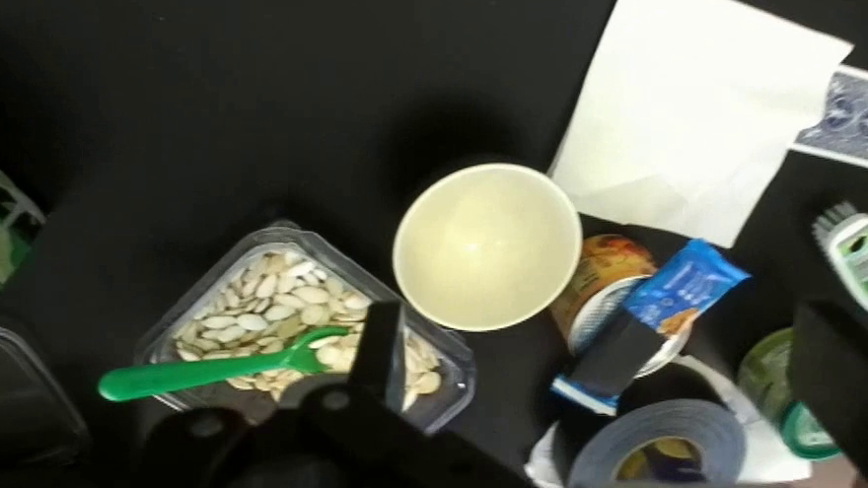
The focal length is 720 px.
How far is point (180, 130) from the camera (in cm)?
43.2
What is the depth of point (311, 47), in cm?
42.2
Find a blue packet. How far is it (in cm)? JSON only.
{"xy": [685, 286], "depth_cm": 46.7}
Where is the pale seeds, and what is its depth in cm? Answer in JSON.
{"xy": [264, 308], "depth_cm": 44.6}
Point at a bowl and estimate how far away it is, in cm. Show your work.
Location: (486, 248)
Edge pixels: (400, 290), (572, 204)
Apparent size = sqrt((572 - 400)^2 + (290 - 204)^2) = 192 px
Actual size ≈ 11.5 cm
Distance = focal length * actual size / apparent size = 720 * 11.5 / 192 = 43.1 cm
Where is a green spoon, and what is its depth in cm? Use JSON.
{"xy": [225, 369], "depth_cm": 42.7}
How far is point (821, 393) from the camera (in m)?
0.15
